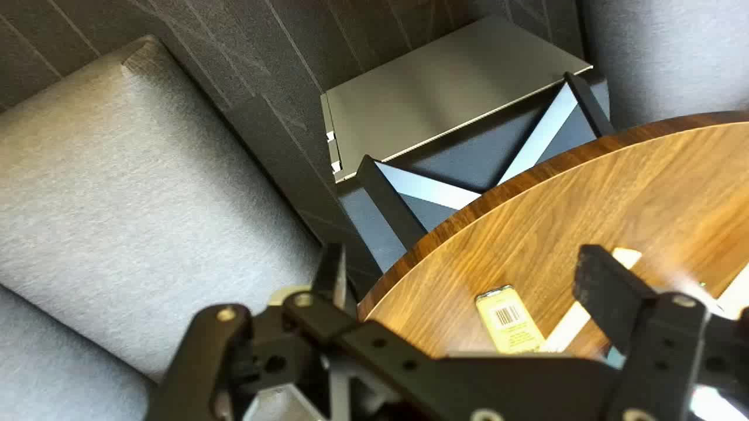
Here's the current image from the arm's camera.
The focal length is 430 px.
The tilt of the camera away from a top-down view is 37°.
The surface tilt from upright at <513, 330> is 0°.
